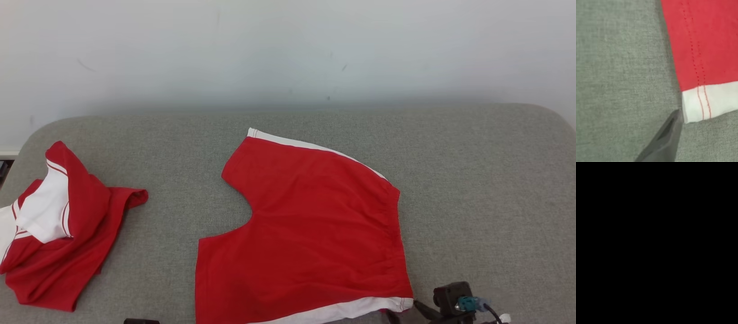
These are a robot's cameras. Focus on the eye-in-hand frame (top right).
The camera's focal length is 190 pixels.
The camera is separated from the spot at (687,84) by 4 inches.
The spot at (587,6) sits 5 inches from the camera.
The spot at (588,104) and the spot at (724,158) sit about 4 inches from each other.
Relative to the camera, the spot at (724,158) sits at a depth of 5 inches.
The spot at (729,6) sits 5 inches from the camera.
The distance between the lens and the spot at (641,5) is 5 inches.
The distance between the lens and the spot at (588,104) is 4 inches.
